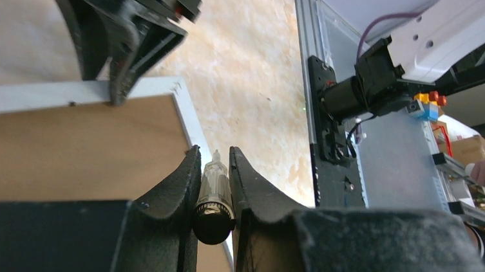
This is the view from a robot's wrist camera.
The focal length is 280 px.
How wide is the dark round stub located at (212, 223) where the fingers would close on it? Use meters. Just the number. Answer: 0.013
